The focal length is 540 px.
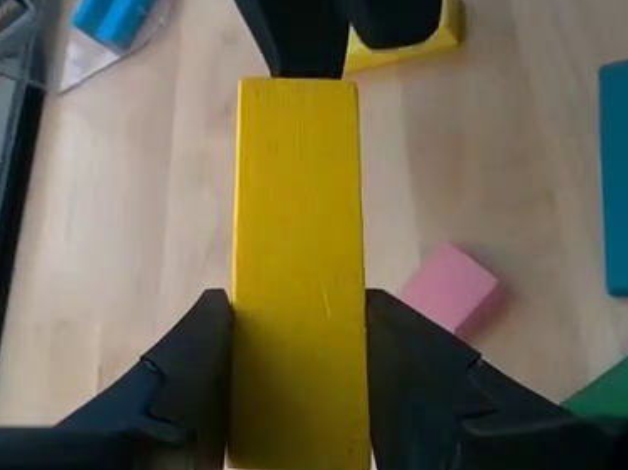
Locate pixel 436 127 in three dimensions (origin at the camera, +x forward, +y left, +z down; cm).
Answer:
(22.4, -4.8, -4.3)

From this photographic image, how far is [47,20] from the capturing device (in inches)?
17.37

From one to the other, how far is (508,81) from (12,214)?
0.343 metres

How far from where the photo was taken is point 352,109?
0.359 feet

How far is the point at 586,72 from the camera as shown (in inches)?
7.83

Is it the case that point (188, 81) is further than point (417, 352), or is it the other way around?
point (188, 81)

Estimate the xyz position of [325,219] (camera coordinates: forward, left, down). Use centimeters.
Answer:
(10.2, -0.2, -0.3)

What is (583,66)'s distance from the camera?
20.0cm

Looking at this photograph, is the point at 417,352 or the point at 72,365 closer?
the point at 417,352

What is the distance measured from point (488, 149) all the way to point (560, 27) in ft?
0.168

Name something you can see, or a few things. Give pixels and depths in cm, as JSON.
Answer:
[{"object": "pink block", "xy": [449, 283], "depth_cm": 19.0}, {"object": "yellow bar block", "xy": [298, 238], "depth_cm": 10.0}]

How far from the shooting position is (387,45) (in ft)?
0.288

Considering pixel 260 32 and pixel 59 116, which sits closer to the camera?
pixel 260 32

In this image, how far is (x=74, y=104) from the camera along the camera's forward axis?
0.396 meters

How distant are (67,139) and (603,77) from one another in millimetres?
344

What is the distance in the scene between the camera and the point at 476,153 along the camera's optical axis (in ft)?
0.694

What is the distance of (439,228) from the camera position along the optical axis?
0.689 feet

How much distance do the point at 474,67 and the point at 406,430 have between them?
18.0 cm
